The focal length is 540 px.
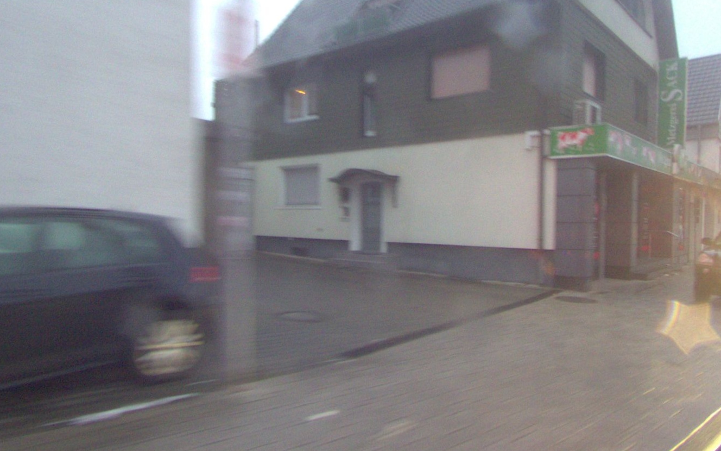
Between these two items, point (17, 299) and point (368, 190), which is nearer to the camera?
point (17, 299)

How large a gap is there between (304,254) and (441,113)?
640 cm

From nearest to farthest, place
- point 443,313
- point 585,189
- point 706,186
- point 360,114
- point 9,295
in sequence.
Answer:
point 9,295, point 443,313, point 585,189, point 360,114, point 706,186

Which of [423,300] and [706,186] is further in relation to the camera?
[706,186]

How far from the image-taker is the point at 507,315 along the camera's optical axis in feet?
27.3

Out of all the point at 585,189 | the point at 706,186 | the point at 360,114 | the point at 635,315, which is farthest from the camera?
the point at 706,186

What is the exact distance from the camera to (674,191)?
1883cm

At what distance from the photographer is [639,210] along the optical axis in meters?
18.4

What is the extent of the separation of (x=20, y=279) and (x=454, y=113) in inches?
467

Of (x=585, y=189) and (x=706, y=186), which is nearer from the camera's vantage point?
(x=585, y=189)

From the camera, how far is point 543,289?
11.8 meters

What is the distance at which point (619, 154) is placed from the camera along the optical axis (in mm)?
12174

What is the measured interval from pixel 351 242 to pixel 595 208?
6.80 metres

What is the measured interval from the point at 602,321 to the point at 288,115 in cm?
1264

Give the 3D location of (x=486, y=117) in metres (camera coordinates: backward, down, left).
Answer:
(-13.32, -2.53, -3.03)

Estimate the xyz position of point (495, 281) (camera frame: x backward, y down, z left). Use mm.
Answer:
(-12824, 1256, -3126)

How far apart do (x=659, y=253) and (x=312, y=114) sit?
12583 mm

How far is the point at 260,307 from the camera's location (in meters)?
7.80

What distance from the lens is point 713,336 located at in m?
7.79

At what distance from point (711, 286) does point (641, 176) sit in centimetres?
735

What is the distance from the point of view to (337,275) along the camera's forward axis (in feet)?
44.0

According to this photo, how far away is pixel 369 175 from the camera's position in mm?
15767

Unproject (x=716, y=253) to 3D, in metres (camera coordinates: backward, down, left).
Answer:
(-11.17, 0.53, -6.97)
